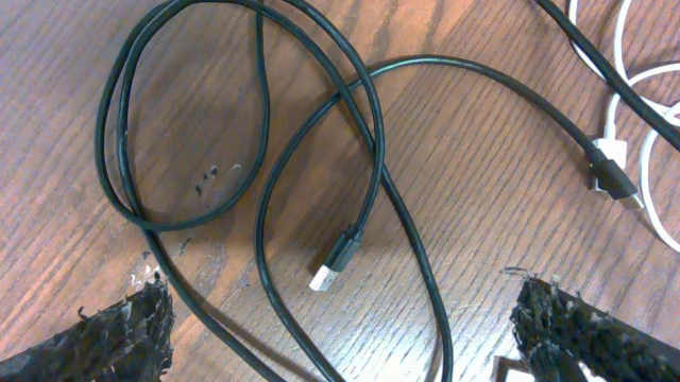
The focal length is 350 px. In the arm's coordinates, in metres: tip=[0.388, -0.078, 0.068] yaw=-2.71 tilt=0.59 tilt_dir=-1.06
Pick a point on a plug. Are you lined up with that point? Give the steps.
Plug: pixel (347, 243)
Spot straight below the gripper: (345, 285)
Offset right in the image ≈ 0.001 m
Offset up in the image ≈ 0.021 m
Image right, in the arm's axes = (cos(yaw), sin(yaw)) = (cos(-2.71), sin(-2.71)) = (-0.908, -0.418)
Image up, in the arm's axes = (-sin(yaw), cos(yaw)) = (0.418, -0.908)
Move = offset right × image right + offset up × image up = 0.001 × (-0.908, -0.418) + 0.021 × (0.418, -0.908) = (0.008, -0.019) m
Target = tip + move = (0.388, -0.078) + (0.008, -0.019) = (0.396, -0.097) m
Distance to move = √(0.008² + (-0.019)²) = 0.021 m
Lined up (within 0.02 m)? 0.021 ≥ 0.02, so no
